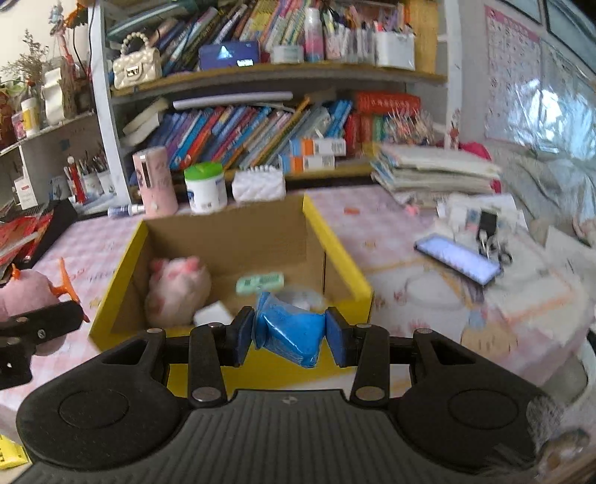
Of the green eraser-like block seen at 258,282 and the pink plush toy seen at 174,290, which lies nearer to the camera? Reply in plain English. Pretty sure it's the pink plush toy.
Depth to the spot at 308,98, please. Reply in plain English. I'd say 65.7 cm.
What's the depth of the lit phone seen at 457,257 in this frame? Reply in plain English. About 40.1 cm from the camera.
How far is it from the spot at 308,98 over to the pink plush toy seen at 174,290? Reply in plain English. Roughly 59.2 cm in a straight line.
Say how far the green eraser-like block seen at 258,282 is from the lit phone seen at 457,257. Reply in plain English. Close to 32.5 cm.
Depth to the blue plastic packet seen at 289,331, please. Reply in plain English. Approximately 11.5 cm.
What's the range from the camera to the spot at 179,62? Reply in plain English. Depth: 54.8 cm.
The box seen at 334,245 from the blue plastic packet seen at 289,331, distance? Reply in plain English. I get 17.3 cm.
